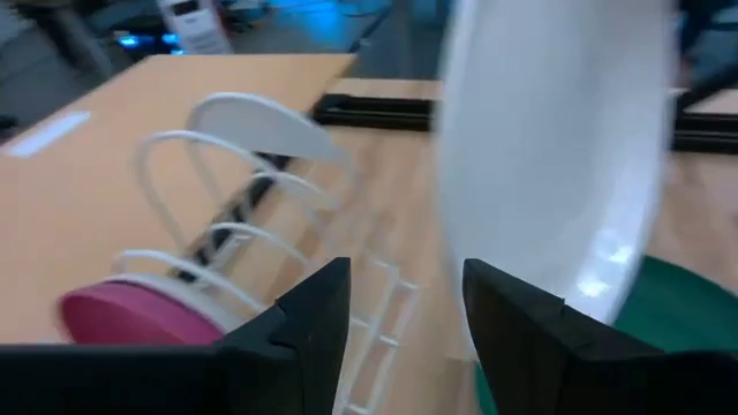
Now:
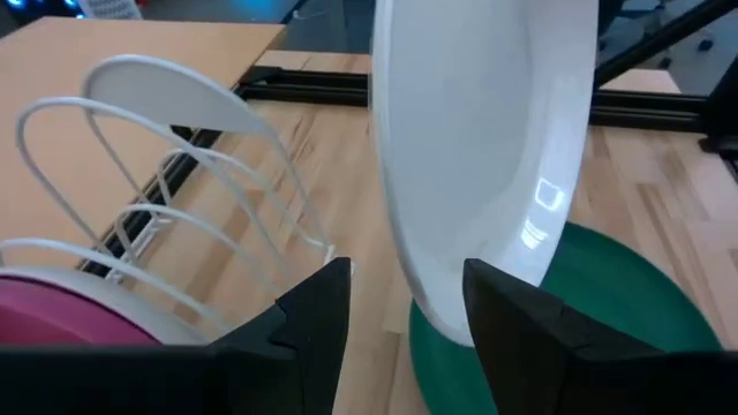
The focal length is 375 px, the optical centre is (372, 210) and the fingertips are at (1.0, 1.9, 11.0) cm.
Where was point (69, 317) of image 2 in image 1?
[170, 319]
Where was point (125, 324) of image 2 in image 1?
[205, 326]
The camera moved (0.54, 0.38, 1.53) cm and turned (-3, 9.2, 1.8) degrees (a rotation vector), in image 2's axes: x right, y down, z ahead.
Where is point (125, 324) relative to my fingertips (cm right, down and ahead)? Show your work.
Match in image 1: (205, 326)
Lens distortion: small, but there's too little parallax to triangulate reliably
Estimated depth ≈ 20.2 cm
Right of the camera ≈ -13.5 cm
Down from the camera ≈ 6.2 cm
Offset = (right, down, depth) − fingertips = (-13.5, 6.2, 20.2) − (1.0, 1.9, 11.0) = (-14.5, 4.3, 9.2) cm
Would the fingertips close on that exact spot? no
